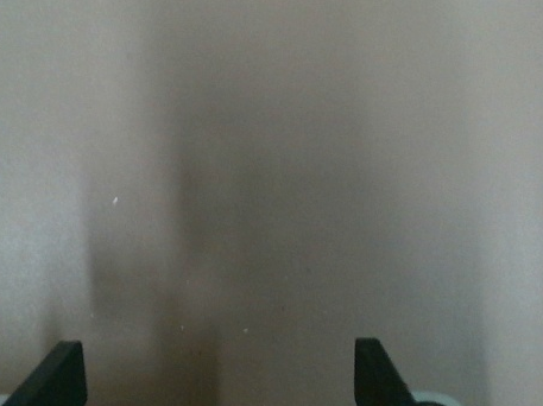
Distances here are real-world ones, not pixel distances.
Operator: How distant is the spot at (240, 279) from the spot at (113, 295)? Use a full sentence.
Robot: The distance of the spot at (113, 295) from the spot at (240, 279) is about 7.3 cm.
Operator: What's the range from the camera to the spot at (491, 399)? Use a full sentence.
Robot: The spot at (491, 399) has a depth from the camera of 31.1 cm.
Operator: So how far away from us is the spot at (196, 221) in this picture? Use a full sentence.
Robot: The z-distance from the camera to the spot at (196, 221) is 26.3 cm.
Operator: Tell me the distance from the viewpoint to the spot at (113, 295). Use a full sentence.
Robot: Looking through the camera, the spot at (113, 295) is about 24.9 cm away.
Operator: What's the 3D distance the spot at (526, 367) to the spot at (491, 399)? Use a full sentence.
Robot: Going straight from the spot at (526, 367) to the spot at (491, 399) covers 3.4 cm.
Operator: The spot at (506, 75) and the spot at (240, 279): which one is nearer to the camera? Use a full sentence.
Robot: In the depth comparison of the spot at (506, 75) and the spot at (240, 279), the closer one is the spot at (240, 279).
